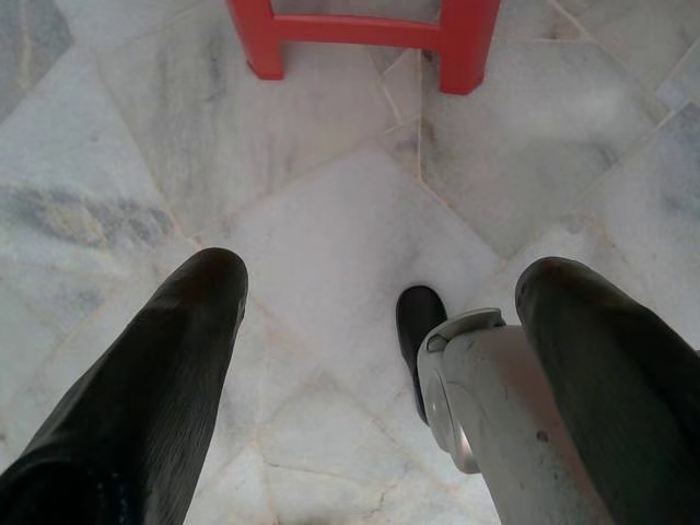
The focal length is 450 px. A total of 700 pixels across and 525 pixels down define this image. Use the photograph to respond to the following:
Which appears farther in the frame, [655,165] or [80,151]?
[80,151]

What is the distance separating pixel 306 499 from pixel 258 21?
639mm

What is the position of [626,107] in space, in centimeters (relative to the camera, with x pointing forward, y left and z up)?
(62.3, -38.5, 21.8)

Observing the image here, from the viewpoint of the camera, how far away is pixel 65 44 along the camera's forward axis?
68.8 cm

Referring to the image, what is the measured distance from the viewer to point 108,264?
0.670m

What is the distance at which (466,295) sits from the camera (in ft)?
2.057

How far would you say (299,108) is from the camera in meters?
0.650

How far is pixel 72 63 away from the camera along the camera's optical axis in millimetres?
686

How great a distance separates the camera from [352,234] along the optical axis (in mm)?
641

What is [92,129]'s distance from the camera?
0.679 m

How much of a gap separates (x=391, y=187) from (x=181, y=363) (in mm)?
588

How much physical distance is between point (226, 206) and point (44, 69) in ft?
1.209

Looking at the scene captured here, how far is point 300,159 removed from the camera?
0.648 m

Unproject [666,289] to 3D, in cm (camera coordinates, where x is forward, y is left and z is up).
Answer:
(61.3, -43.5, -3.8)

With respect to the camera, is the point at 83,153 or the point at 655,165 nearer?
the point at 655,165

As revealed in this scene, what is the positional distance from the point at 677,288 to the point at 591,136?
9.55 inches

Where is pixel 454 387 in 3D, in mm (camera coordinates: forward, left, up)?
(272, -62, -77)

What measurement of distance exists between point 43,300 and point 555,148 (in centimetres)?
79.4

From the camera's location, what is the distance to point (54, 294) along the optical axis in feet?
2.224

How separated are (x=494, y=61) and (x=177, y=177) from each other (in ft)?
1.618
